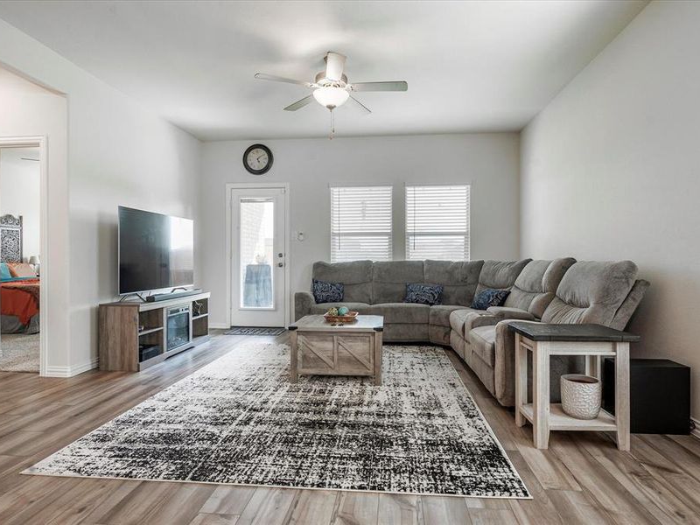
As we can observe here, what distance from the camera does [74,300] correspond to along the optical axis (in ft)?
12.7

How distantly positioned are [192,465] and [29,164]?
786 cm

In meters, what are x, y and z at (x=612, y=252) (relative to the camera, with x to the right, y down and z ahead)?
(2.05, -0.08, 3.53)

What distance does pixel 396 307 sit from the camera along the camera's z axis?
209 inches

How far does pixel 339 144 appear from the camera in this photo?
6357 millimetres

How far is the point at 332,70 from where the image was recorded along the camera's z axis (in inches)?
146

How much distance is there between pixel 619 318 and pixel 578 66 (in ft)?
7.94

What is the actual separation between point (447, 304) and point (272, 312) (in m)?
2.52

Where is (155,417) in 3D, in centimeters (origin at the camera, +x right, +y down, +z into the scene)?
(-123, 98, 279)

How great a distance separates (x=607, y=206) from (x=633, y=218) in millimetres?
413

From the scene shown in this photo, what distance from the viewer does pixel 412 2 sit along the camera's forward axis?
2.97 m

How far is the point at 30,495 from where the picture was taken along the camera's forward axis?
73.5 inches

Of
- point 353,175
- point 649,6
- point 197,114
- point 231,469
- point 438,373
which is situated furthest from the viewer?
point 353,175

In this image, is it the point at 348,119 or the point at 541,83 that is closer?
the point at 541,83

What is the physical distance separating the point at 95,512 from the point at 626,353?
2.58m

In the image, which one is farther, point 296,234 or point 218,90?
point 296,234

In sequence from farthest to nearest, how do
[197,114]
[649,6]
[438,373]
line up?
[197,114] → [438,373] → [649,6]

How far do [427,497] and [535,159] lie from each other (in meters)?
4.67

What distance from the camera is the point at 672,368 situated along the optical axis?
2.56m

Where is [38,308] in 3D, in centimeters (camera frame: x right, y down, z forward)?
(-427, 63, 600)

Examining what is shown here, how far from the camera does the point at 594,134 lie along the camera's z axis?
12.6 ft

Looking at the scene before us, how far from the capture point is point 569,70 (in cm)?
410
